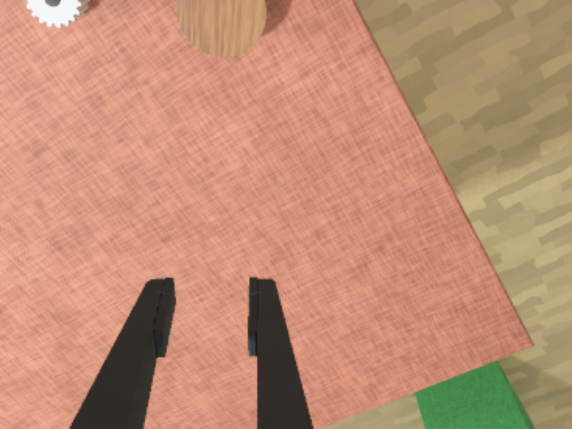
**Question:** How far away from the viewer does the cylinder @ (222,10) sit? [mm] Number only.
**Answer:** 329

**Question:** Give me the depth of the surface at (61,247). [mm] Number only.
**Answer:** 453

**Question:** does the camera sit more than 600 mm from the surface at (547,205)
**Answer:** yes

